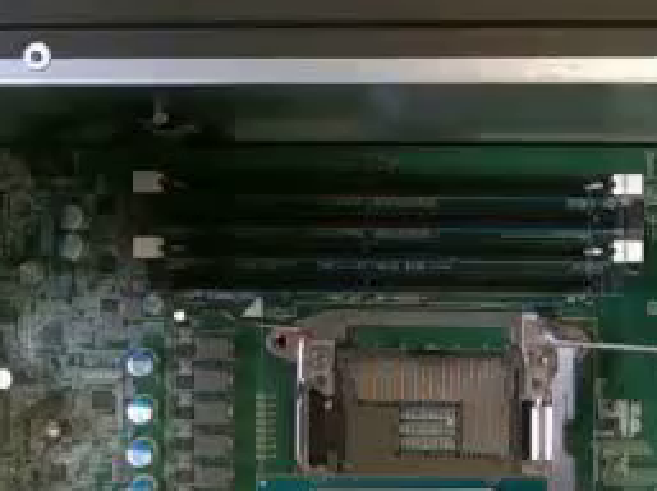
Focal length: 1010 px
How far off is the long black sticks at [382, 246] from the spot at [37, 134]? Answer: 4.4 inches
So how far is the spot at [218, 280] from the spot at [497, 8]? Answer: 6.7 inches
What's the 3D distance the spot at [479, 461] to the spot at [162, 285]? Answer: 4.5 inches
Tell me the distance from the viewpoint to the long black sticks at [382, 246]. Answer: 12.7 inches
Let me know the depth of the spot at [203, 267]. Answer: 12.8 inches
